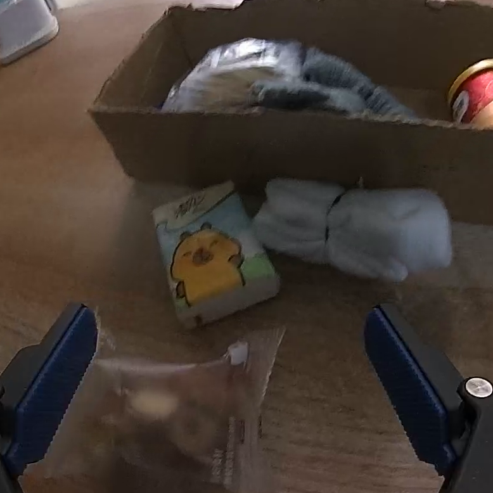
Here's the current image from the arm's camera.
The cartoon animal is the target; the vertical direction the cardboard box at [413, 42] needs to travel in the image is down.
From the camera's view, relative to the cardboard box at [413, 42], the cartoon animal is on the left.
